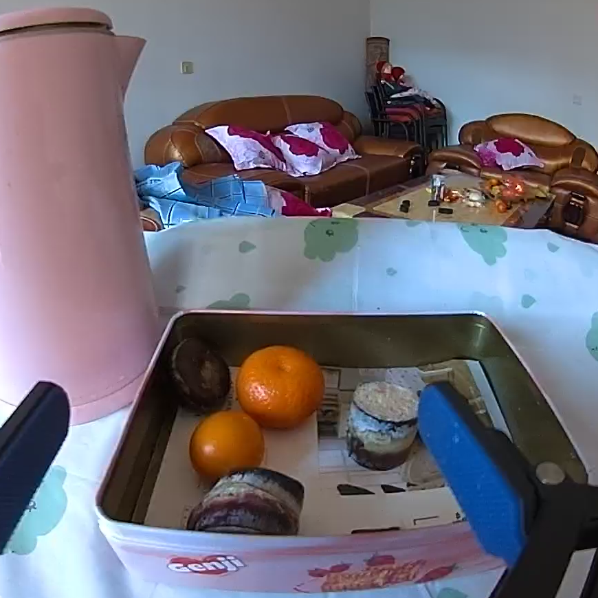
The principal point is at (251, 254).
Taking the camera as the origin, where is the tall pink plastic kettle? Express it as x, y, z in inches along x right, y down, z forward.
-4.2, -2.9, 6.5
